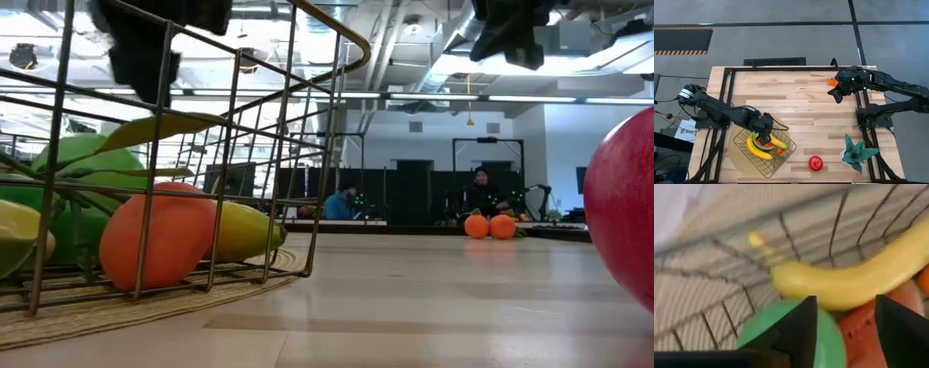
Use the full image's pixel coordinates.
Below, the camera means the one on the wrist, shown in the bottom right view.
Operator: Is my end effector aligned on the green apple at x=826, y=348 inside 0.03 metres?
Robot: no
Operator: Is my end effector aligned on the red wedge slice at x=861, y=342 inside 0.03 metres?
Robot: no
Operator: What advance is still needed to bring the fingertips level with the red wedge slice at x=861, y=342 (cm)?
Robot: 5.7 centimetres
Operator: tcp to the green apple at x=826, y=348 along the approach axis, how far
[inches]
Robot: 1.2 inches
